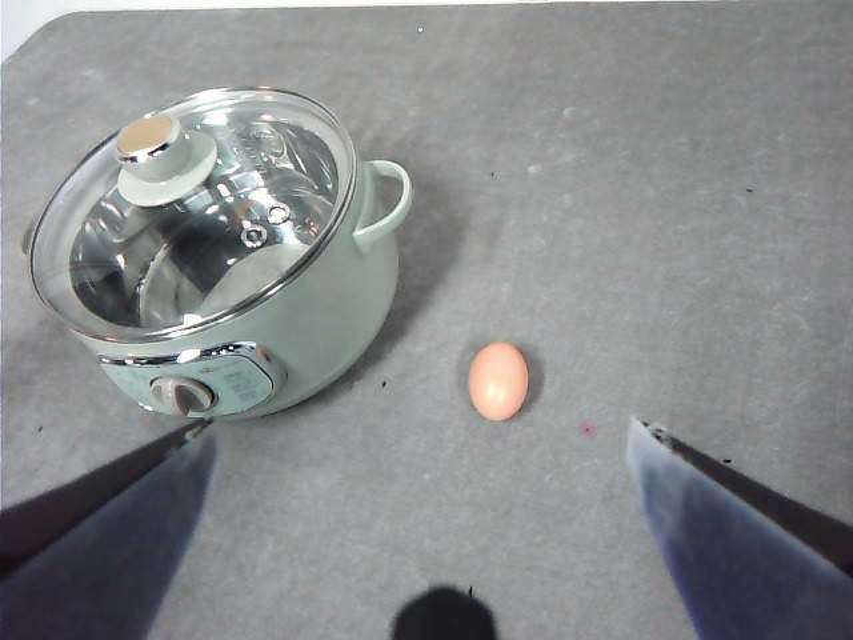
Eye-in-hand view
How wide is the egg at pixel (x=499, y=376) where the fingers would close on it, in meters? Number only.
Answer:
0.042
